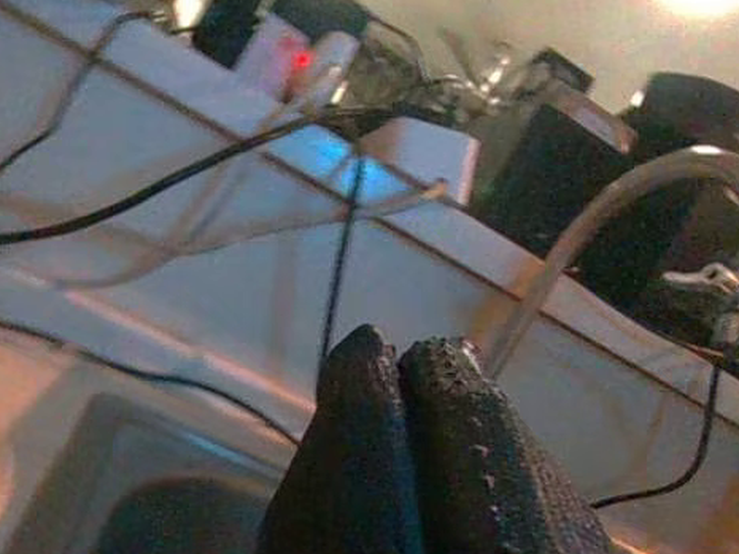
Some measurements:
depth to the point at x=703, y=151: 44.0 centimeters
farther one between the point at x=118, y=277 and the point at x=542, y=78: the point at x=542, y=78
range to the point at x=86, y=475: 34.2 centimeters
nearer item, the point at x=226, y=250 vs the point at x=622, y=443: the point at x=226, y=250
dist the point at x=118, y=277 to the point at x=226, y=250: 8.4 centimeters
measured depth of the point at x=166, y=437: 42.5 centimeters
the point at x=166, y=437 to the point at x=542, y=78 straight line: 55.6 centimeters
